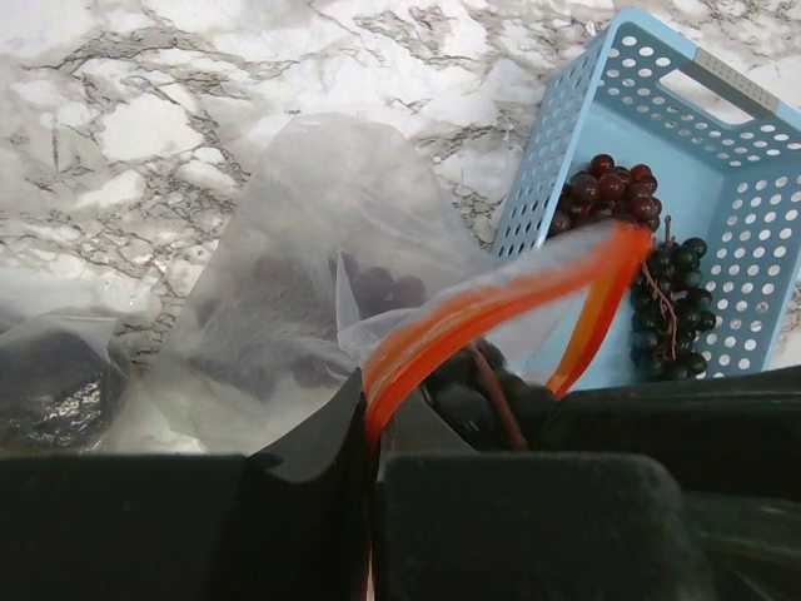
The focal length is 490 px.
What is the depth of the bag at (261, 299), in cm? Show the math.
Actual span ~ 24.3 cm
Edge pixels: (149, 391), (427, 166)
Span in the image = sqrt((427 - 149)**2 + (391 - 166)**2) = 358 px
Distance from the camera = focal length * actual span / span in the image = 490 * 24.3 / 358 = 33.3 cm
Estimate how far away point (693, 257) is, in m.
0.375
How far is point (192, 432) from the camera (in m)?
0.321
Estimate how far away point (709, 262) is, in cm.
40.3
